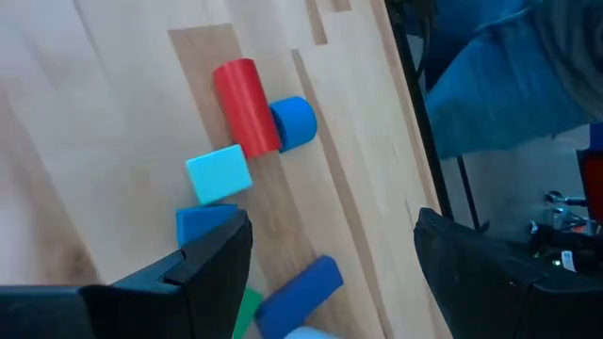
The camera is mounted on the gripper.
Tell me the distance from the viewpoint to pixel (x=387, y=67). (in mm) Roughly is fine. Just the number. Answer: 315
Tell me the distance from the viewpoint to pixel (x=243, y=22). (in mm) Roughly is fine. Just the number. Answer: 222
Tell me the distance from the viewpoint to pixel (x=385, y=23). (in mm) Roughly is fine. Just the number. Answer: 316
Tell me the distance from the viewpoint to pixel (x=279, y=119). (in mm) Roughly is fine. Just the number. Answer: 217
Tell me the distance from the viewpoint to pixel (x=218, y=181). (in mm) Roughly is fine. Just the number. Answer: 189
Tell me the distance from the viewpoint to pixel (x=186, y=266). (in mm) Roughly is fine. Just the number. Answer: 66
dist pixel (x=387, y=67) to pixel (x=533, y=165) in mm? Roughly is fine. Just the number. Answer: 2890
